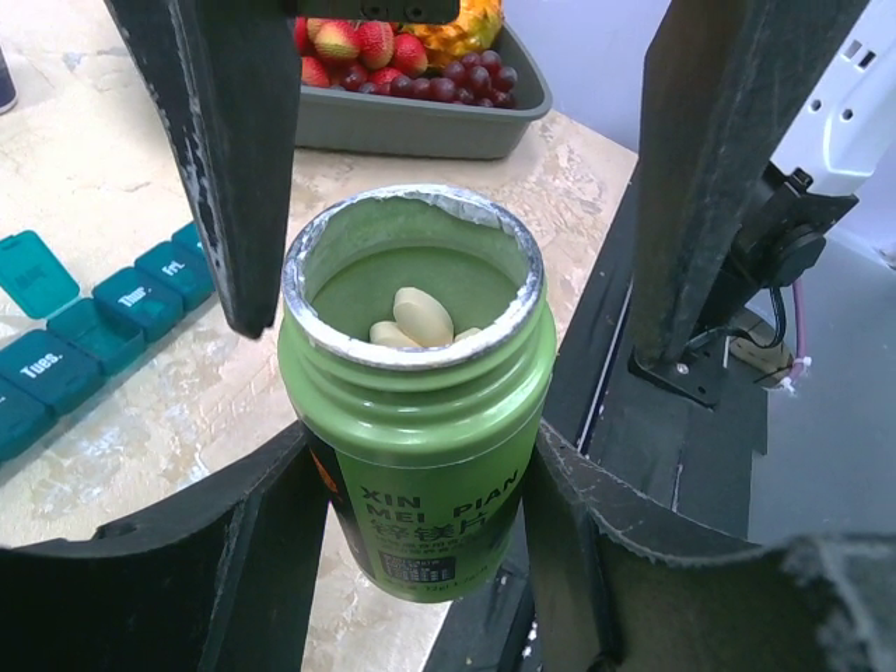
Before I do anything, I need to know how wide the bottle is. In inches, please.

1.7 inches.

